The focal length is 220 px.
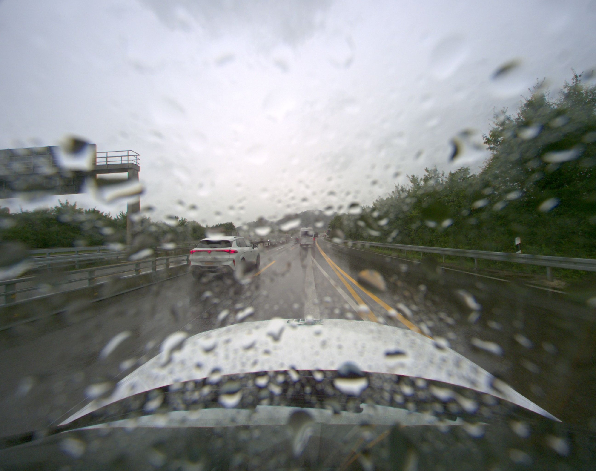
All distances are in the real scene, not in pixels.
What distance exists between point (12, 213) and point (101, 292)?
137ft

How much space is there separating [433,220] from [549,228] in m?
8.26

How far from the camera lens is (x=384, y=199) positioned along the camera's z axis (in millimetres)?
28739

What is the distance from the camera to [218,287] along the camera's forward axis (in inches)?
282

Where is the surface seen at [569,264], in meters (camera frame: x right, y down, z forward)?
(7.53, 0.83, 6.29)

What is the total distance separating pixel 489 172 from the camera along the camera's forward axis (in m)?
13.4

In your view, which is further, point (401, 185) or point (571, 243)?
point (401, 185)

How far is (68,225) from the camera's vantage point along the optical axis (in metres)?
36.6

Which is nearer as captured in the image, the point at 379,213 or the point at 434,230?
the point at 434,230

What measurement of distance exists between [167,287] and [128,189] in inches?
613

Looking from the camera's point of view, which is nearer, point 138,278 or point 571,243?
point 138,278

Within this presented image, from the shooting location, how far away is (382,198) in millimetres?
28884

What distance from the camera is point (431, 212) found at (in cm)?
1824

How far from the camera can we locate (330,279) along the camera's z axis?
742 centimetres

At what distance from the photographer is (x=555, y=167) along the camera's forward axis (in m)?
9.24

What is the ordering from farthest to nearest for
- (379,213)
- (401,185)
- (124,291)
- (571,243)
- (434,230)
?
(379,213) → (401,185) → (434,230) → (571,243) → (124,291)

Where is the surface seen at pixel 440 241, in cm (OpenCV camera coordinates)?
(1057, 56, 1701)

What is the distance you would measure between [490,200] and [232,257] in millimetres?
15367

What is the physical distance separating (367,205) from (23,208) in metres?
53.0

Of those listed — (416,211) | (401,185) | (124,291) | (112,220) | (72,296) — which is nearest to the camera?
(72,296)

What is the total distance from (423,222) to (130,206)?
2427 cm

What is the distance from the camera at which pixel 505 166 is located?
1251 centimetres

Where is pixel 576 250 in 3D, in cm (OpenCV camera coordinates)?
(1052, 61, 856)
